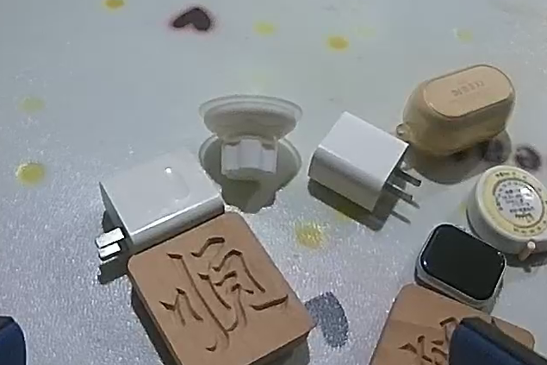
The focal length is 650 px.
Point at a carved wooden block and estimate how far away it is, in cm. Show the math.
Position in the image: (212, 289)
Edge pixels: (159, 331), (275, 265)
Apparent size = √((275 − 159)² + (331 − 265)²) = 133 px
Physical size ≈ 6.4 cm
Depth = focal length × physical size ÷ apparent size = 650 × 6.4 ÷ 133 = 31.3 cm
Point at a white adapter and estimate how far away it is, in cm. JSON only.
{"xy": [154, 199], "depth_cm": 31.8}
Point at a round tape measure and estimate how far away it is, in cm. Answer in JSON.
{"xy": [513, 215], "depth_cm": 33.4}
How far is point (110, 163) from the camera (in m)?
0.364
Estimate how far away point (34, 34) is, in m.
0.428
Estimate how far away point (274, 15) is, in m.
0.448
